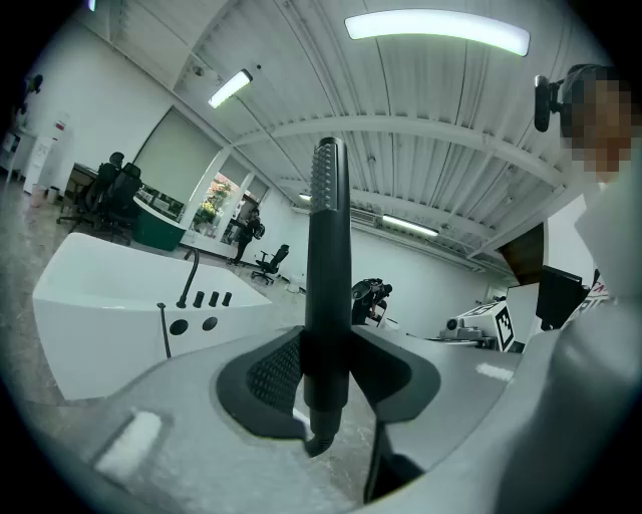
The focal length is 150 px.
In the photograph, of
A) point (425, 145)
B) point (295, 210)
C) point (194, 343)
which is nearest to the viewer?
point (194, 343)

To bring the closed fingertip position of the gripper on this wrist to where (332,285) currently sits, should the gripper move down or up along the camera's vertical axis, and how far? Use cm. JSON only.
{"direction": "up", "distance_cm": 3.5}

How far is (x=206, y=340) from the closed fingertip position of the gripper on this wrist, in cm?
109.3

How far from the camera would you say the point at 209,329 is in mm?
745

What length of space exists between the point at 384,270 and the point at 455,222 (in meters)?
2.244

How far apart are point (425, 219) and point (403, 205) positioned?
2.446 ft

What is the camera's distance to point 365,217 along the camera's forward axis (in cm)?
390.6

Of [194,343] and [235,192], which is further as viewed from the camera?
[235,192]

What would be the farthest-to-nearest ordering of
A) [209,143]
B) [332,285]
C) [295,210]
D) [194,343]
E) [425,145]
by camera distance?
[295,210] → [209,143] → [425,145] → [194,343] → [332,285]

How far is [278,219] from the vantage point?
5.162m

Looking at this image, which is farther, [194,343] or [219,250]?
[219,250]

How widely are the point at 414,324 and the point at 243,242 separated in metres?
5.126

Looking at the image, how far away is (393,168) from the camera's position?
2118 millimetres

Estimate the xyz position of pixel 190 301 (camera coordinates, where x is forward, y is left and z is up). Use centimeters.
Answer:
(66.3, 73.6, -27.6)

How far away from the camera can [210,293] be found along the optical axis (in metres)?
0.884

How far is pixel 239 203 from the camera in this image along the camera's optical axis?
3926 millimetres

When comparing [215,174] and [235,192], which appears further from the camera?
[235,192]

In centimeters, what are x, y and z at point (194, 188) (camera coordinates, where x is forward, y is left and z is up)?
(280.4, 304.6, 152.8)

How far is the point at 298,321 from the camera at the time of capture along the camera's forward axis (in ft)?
8.492

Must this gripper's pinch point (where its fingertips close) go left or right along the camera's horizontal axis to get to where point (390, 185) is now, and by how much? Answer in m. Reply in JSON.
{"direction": "right", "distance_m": 1.280}

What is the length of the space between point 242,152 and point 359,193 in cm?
312.4

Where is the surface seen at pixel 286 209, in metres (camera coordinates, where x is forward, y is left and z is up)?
(5.319, 1.300, 1.570)

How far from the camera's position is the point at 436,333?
3.125 m

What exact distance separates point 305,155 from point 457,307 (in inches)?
206.16

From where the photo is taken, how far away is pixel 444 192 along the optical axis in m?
1.957

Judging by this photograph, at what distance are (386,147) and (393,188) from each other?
0.959 metres

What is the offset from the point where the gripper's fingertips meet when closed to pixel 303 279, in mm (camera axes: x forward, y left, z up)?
(4602, 598, -810)
